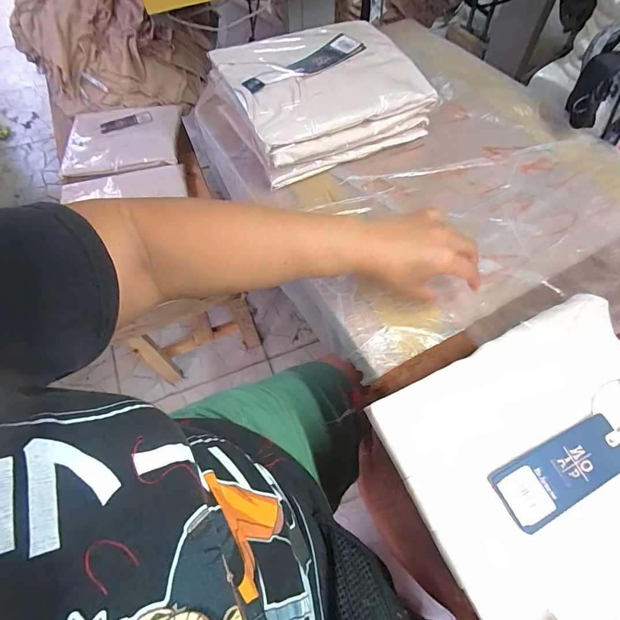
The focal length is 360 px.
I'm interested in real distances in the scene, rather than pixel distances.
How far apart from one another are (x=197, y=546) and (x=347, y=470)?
0.406 m

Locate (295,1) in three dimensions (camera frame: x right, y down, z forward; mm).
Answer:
(-36, -745, 864)

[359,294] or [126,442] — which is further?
[359,294]

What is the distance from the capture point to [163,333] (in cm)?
111.9

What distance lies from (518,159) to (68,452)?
1.970 ft

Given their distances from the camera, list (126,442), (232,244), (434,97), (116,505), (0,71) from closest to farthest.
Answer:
(116,505), (126,442), (232,244), (434,97), (0,71)

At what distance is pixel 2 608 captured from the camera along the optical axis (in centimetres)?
13.0

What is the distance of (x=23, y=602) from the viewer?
5.24 inches

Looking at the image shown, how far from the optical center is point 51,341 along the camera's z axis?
188 mm

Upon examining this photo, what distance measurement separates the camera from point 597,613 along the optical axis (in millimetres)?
252

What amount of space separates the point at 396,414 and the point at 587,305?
0.233 metres

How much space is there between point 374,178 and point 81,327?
1.387 feet

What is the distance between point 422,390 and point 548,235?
27.8 cm

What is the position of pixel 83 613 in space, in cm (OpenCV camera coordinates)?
(-8.9, 12.0, 14.1)

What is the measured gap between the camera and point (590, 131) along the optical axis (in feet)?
1.696

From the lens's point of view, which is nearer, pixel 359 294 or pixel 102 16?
pixel 359 294

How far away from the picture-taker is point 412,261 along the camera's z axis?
1.039ft

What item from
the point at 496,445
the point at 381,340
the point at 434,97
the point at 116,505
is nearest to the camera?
the point at 116,505

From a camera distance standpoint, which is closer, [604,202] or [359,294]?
[359,294]

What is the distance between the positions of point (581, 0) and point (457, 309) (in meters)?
1.056

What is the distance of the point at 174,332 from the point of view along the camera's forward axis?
111.6cm

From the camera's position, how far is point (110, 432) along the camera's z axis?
7.42 inches

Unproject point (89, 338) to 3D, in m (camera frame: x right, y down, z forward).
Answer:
(-0.131, 0.017, 0.213)
